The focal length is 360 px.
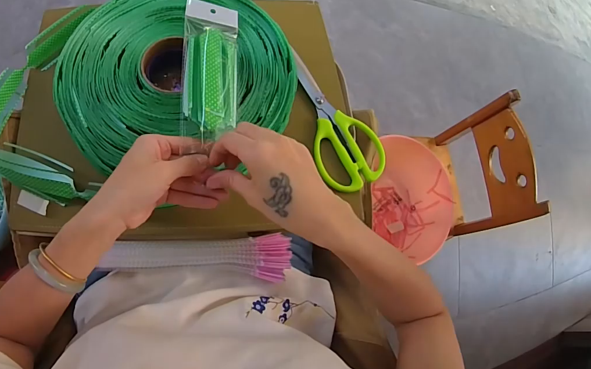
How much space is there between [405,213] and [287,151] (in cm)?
51.2

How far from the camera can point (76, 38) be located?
0.356 metres

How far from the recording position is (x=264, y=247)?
408 millimetres

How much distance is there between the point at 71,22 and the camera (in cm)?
37.8

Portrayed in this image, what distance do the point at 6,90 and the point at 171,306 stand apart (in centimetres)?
35.8

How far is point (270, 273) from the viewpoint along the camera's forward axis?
40.0 centimetres

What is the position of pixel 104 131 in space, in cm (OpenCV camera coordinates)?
(-20.7, -5.4, 34.6)

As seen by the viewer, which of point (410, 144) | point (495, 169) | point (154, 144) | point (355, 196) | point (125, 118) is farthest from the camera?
point (410, 144)

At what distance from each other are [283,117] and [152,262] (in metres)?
0.222

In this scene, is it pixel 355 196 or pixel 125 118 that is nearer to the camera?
pixel 125 118

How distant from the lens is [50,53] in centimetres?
37.9

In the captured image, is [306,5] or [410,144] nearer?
[306,5]

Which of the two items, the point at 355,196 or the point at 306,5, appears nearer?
the point at 355,196

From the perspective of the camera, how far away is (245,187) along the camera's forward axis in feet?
1.023

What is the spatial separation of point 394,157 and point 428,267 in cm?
45.8

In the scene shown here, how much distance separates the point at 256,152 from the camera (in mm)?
287

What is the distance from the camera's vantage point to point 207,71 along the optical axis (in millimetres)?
368

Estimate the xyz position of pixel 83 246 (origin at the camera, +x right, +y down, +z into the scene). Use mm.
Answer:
(-176, 59, 263)

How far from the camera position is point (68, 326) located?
35.4cm

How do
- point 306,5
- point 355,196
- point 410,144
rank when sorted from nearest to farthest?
point 355,196, point 306,5, point 410,144

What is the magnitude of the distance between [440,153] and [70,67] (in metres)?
0.754

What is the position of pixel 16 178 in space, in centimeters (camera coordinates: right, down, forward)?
(-33.6, 0.6, 34.0)

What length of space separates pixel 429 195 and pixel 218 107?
1.739ft
